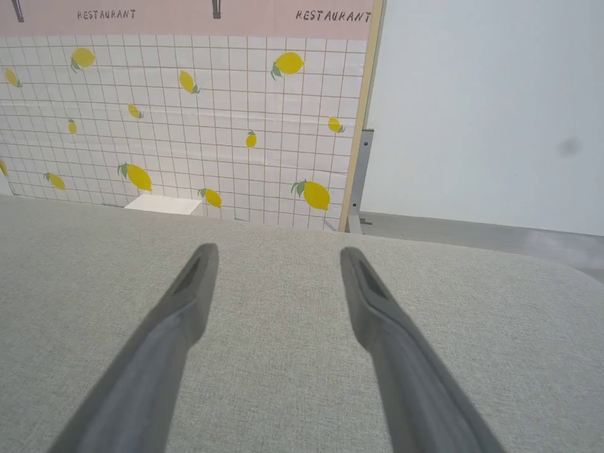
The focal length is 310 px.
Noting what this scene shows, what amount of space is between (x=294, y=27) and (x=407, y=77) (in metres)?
0.35

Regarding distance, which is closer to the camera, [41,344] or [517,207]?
[41,344]

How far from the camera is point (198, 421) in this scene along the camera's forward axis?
0.21 meters

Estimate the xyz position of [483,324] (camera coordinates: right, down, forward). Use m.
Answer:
(0.174, 0.095, 0.318)

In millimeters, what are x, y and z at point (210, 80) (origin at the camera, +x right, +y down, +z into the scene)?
(-247, -397, 815)

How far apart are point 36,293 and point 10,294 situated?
0.088ft

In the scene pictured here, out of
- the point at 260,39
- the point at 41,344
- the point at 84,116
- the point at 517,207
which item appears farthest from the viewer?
the point at 517,207

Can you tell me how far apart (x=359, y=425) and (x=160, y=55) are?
3.047 ft

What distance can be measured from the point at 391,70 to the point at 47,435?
99.8cm

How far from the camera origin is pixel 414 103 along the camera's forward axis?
3.042ft

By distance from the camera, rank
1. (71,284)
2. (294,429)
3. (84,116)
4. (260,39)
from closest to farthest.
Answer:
1. (294,429)
2. (71,284)
3. (260,39)
4. (84,116)

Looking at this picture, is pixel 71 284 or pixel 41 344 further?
pixel 71 284

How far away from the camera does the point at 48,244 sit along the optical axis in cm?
36.3

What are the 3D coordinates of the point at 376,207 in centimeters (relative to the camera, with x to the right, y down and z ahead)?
(25.3, -6.4, 110.6)

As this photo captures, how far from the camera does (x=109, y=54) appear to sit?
79.8 cm

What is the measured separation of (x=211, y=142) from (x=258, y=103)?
18.5 centimetres

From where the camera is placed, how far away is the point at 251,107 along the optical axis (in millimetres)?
841

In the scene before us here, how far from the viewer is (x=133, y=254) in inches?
14.26

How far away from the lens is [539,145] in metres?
0.95

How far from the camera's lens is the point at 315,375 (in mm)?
249

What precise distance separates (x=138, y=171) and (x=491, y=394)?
104.0cm

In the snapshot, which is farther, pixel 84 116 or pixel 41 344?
pixel 84 116

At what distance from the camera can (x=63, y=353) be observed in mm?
237
